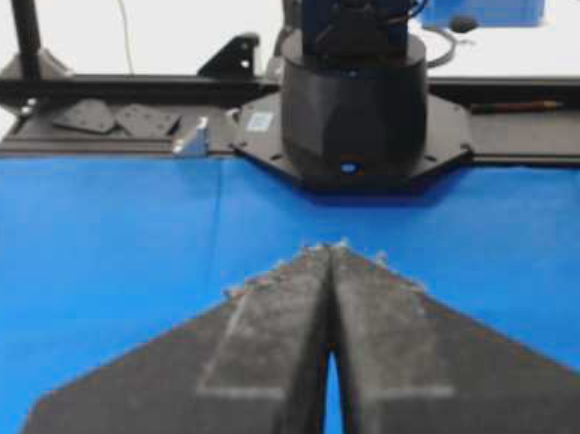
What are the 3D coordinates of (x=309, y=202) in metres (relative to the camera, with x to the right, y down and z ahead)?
(0.016, -0.011, 0.776)

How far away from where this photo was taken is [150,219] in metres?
0.76

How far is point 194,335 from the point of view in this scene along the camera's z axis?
108mm

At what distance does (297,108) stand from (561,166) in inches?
9.35

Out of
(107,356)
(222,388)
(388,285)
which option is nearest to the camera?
(222,388)

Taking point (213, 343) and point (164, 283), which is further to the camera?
point (164, 283)

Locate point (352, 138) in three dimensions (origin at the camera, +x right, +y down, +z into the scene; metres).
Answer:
(0.050, -0.062, 0.770)

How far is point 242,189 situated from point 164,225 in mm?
80

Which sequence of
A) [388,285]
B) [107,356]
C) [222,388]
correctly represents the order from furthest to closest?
1. [107,356]
2. [388,285]
3. [222,388]

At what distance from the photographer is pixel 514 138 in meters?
0.87

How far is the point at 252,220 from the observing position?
755 mm

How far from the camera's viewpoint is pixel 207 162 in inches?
33.22

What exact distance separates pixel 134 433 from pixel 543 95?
0.90 meters

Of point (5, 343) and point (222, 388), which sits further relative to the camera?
point (5, 343)

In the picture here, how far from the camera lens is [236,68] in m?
0.97

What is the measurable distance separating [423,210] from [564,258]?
119mm

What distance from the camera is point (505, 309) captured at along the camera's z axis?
64.8cm

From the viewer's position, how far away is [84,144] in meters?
0.88

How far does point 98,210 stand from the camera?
0.77 m

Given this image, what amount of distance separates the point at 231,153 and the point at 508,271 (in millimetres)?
286

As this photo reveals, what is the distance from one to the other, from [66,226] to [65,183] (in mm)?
73

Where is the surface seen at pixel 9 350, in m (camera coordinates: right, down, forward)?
(-0.177, 0.085, 0.624)

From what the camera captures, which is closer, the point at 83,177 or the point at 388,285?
the point at 388,285
